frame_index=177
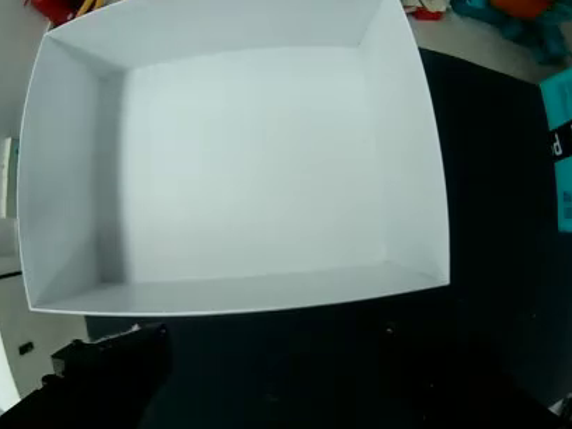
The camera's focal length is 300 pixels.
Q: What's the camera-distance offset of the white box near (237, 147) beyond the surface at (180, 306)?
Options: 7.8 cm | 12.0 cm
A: 12.0 cm
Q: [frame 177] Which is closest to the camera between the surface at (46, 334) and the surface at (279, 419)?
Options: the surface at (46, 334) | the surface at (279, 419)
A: the surface at (279, 419)
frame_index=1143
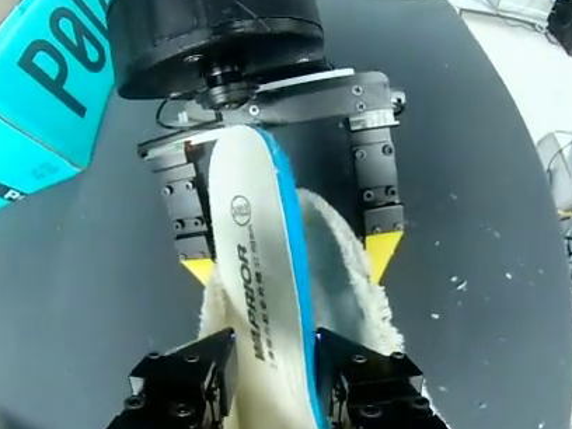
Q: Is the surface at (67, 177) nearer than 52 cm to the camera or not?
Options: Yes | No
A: Yes
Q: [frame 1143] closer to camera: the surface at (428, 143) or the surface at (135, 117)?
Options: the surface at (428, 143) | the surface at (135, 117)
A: the surface at (428, 143)
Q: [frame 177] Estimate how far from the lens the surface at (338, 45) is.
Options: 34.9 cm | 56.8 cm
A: 34.9 cm
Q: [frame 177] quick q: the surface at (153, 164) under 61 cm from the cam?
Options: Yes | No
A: Yes
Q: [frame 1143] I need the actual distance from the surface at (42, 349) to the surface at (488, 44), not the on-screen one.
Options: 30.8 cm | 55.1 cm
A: 55.1 cm
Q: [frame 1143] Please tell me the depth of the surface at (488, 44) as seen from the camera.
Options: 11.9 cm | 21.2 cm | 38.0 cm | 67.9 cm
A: 21.2 cm
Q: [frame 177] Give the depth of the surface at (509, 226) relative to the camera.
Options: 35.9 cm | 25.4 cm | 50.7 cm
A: 35.9 cm
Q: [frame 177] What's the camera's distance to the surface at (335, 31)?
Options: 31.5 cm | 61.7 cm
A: 31.5 cm
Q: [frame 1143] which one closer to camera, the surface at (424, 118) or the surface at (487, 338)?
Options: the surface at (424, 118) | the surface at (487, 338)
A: the surface at (487, 338)
